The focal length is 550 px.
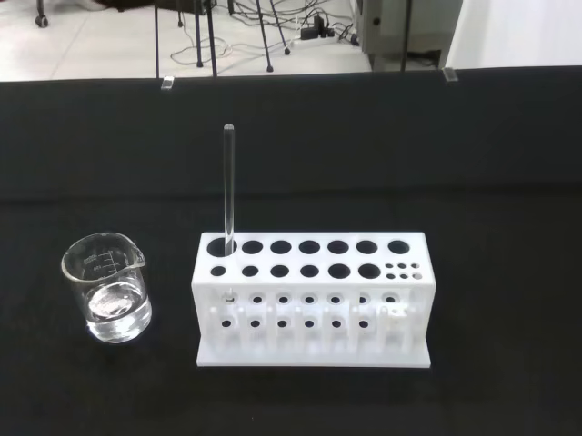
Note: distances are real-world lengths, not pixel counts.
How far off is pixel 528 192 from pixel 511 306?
208mm

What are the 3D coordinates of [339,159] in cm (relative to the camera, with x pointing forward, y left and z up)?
(80.6, -6.7, 8.7)

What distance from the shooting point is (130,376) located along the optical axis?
54.7 cm

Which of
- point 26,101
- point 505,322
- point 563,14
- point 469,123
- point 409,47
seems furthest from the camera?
point 409,47

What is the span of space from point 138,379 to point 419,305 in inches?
11.05

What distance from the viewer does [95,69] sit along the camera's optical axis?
2.589 metres

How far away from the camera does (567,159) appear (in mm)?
799

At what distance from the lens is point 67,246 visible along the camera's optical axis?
681mm

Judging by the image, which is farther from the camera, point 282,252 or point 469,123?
point 469,123

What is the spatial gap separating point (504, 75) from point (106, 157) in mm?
681

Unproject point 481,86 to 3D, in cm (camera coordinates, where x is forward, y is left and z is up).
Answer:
(95.5, -32.0, 22.6)

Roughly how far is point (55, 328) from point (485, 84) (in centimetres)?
76.7

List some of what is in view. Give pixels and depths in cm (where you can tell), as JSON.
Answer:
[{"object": "small clear glass beaker", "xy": [106, 287]}, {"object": "clear glass rod", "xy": [226, 191]}, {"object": "white test tube rack", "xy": [311, 297], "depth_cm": 53.5}]

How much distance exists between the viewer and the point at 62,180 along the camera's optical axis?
0.778 m

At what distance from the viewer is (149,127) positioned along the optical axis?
87.5 cm

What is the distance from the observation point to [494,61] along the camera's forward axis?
1.586m

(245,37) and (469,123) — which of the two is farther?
(245,37)

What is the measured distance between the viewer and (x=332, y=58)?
2638 mm
